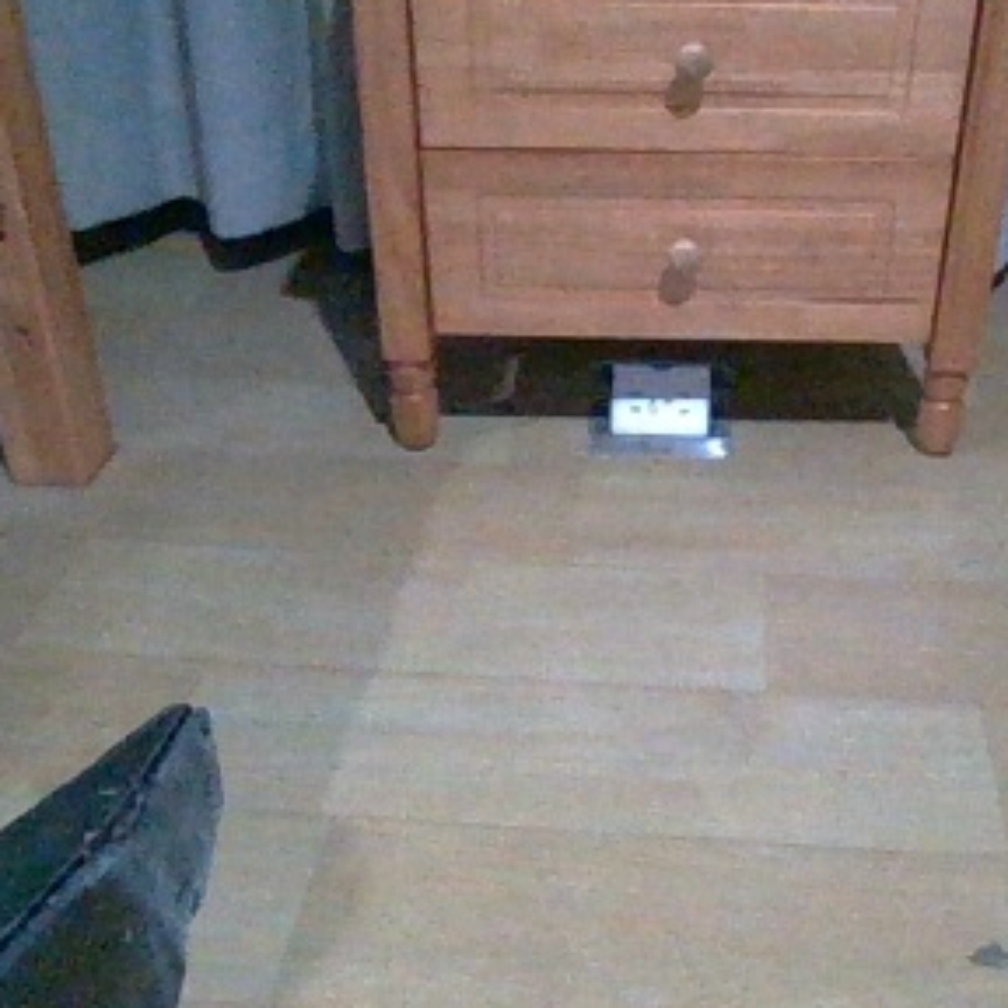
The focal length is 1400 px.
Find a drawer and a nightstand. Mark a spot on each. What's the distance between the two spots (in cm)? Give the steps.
Drawer: pixel (593, 43), depth ≈ 91.6 cm
Nightstand: pixel (694, 1), depth ≈ 90.2 cm
Difference across the image ≈ 7.0 cm
Depth difference = 91.6 - 90.2 = 1.4 cm
Total distance = √(difference across the image² + depth difference²) = √(7.0² + 1.4²) = 7.1 cm
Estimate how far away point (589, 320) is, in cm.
101.5
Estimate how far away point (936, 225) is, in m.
0.971
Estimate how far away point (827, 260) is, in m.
0.986
